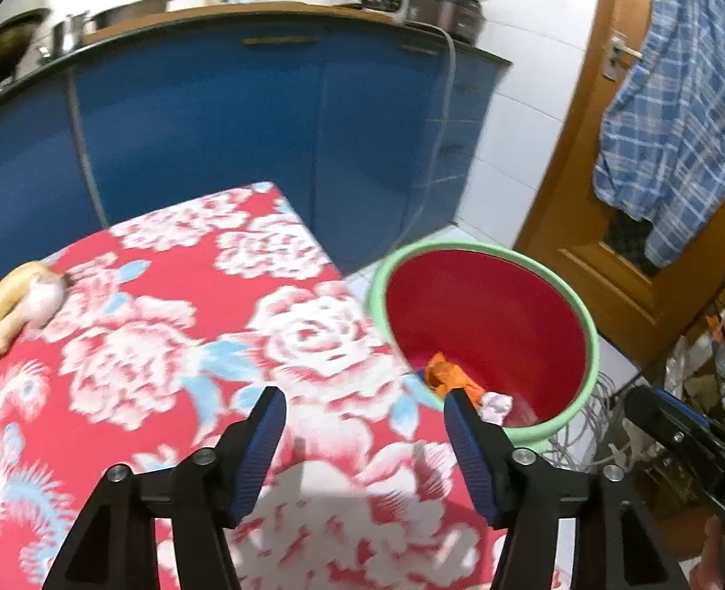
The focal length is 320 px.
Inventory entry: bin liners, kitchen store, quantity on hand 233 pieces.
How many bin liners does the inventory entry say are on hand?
The entry lists 233 pieces on hand.
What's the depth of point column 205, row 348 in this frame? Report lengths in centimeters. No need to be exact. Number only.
21
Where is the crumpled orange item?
Inside the green-rimmed bin
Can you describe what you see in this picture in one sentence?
Black gripper fingers are in front of a table with a red floral covering, with a green-rimmed red bin beside it, blue cabinets behind and a wooden door on the right.
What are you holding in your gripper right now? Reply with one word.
Nothing
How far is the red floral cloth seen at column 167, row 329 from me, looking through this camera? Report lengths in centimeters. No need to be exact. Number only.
21
